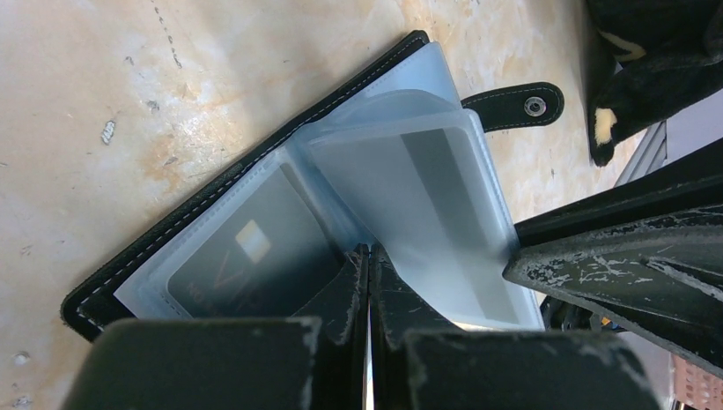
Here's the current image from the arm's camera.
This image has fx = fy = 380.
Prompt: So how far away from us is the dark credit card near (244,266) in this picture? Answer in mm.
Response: Its depth is about 108 millimetres.

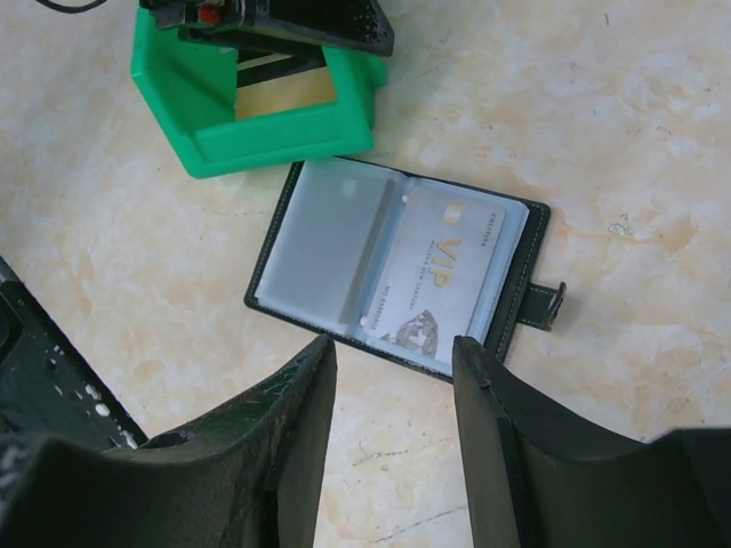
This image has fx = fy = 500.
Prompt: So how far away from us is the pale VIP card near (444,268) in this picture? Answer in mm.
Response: Its depth is about 256 millimetres.

